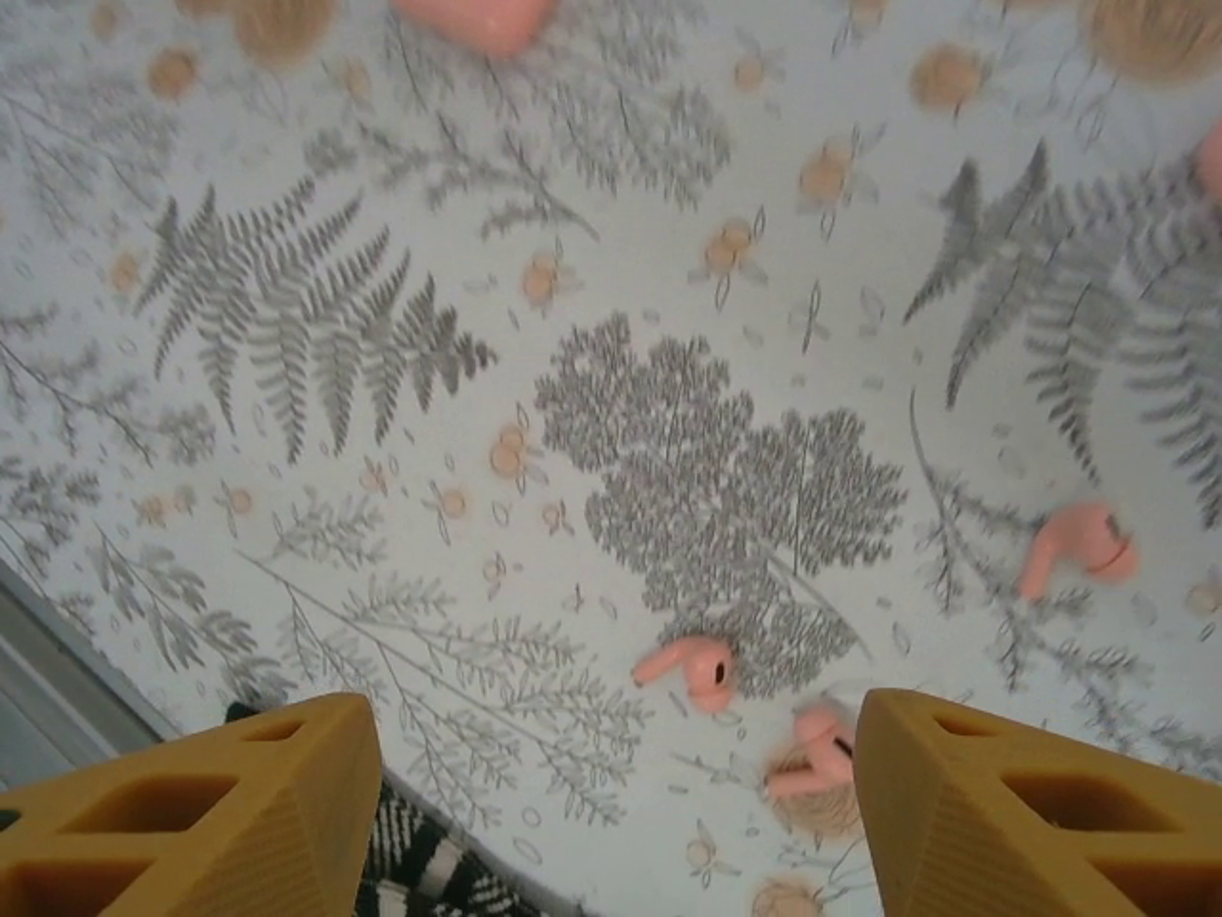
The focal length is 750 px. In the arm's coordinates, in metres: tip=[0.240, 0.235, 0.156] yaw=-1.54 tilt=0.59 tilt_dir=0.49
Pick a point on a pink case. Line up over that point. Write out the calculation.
Pink case: at (489, 33)
Spot straight below the gripper: (750, 594)
Gap right in the image ~ -0.076 m
Gap up in the image ~ 0.180 m
Image right, in the arm's axes = (cos(yaw), sin(yaw)) = (cos(-1.54), sin(-1.54)) = (0.031, -1.000)
Image up, in the arm's axes = (-sin(yaw), cos(yaw)) = (1.000, 0.031)
Move = gap right * image right + gap up * image up = -0.076 * (0.031, -1.000) + 0.180 * (1.000, 0.031) = (0.178, 0.082) m
New position = tip + move = (0.240, 0.235) + (0.178, 0.082) = (0.418, 0.317) m
Distance to move = sqrt(0.178**2 + 0.082**2) = 0.196 m
Already lined up (within 0.02 m)? 0.196 >= 0.02, so no
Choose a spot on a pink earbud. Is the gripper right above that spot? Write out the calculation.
Pink earbud: at (707, 658)
Spot straight below the gripper: (750, 594)
Gap right in the image ~ -0.012 m
Gap up in the image ~ -0.018 m
Image right, in the arm's axes = (cos(yaw), sin(yaw)) = (cos(-1.54), sin(-1.54)) = (0.031, -1.000)
Image up, in the arm's axes = (-sin(yaw), cos(yaw)) = (1.000, 0.031)
Move = gap right * image right + gap up * image up = -0.012 * (0.031, -1.000) + (-0.018) * (1.000, 0.031) = (-0.018, 0.011) m
New position = tip + move = (0.240, 0.235) + (-0.018, 0.011) = (0.222, 0.246) m
Distance to move = sqrt((-0.018)**2 + 0.011**2) = 0.021 m
Lined up (within 0.02 m)? 0.021 >= 0.02, so no
